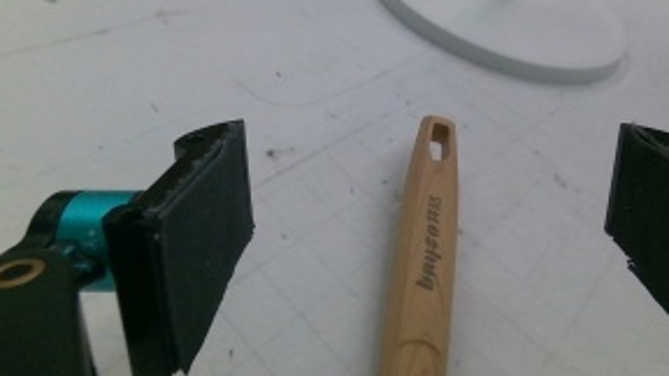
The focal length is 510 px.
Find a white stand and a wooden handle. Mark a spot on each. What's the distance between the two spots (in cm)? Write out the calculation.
White stand: pixel (535, 31), depth: about 35.7 cm
Wooden handle: pixel (419, 291), depth: about 16.8 cm
Gap in the image plane: about 15.6 cm
Depth gap = 35.7 - 16.8 = 18.9 cm
Straight-line distance = sqrt(gap in the image plane^2 + depth gap^2) = sqrt(15.6^2 + 18.9^2) = 24.5 cm
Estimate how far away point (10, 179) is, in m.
0.184
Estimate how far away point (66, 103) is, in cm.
21.6
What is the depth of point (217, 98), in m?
0.242
